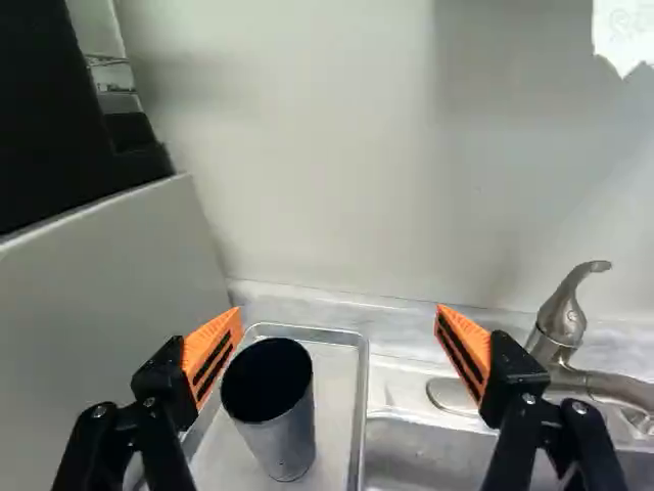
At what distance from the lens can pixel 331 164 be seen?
346mm

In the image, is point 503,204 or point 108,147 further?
point 503,204

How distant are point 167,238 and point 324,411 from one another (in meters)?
0.320

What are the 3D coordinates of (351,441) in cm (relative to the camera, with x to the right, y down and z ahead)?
(1.9, 24.9, 32.5)

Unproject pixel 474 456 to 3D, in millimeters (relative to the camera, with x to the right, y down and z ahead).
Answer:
(213, 311, 371)

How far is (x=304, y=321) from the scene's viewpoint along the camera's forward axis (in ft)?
1.559

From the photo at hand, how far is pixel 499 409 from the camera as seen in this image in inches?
4.30

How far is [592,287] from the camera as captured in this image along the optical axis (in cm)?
36.9

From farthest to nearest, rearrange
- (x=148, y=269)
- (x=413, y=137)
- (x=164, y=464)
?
(x=413, y=137)
(x=148, y=269)
(x=164, y=464)

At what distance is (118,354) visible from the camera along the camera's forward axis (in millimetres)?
241

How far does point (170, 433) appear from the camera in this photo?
0.091m

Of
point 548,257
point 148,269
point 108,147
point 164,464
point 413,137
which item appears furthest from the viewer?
point 548,257

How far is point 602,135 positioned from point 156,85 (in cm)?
56.9

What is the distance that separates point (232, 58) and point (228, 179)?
0.516 feet

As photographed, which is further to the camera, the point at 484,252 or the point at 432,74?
the point at 484,252

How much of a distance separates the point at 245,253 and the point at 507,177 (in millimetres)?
426

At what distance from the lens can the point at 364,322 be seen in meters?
0.451

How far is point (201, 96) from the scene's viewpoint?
0.331 m

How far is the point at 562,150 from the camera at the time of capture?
28.8cm

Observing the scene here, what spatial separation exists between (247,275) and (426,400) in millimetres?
380

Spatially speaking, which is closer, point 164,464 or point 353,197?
point 164,464

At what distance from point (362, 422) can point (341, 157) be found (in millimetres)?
364

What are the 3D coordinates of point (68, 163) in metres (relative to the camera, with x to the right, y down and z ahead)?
(-0.224, -0.077, 0.198)
